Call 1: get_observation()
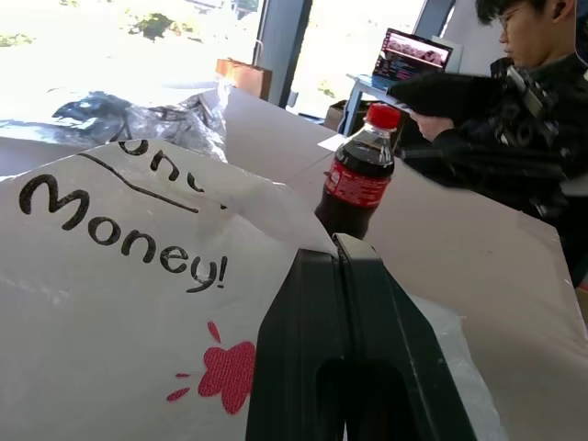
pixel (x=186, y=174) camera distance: 4 inches.
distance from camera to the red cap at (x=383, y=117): 13 inches.
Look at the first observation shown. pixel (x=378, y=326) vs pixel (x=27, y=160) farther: Pixel (x=27, y=160).
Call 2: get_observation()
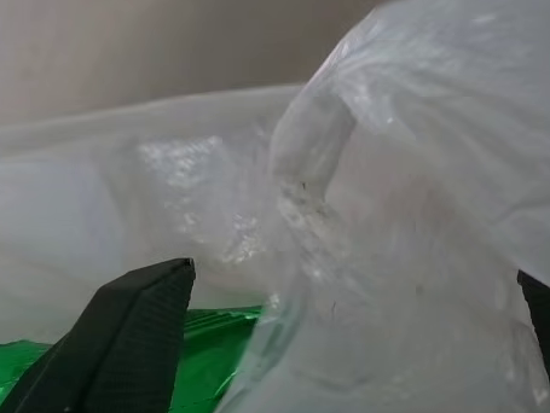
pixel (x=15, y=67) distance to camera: 9 inches.
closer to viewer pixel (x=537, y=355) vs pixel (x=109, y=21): Pixel (x=537, y=355).
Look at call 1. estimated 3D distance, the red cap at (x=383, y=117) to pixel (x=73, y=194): 11 inches.
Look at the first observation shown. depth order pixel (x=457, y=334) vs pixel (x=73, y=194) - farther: Pixel (x=457, y=334).
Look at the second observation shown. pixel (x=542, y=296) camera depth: 3 inches.
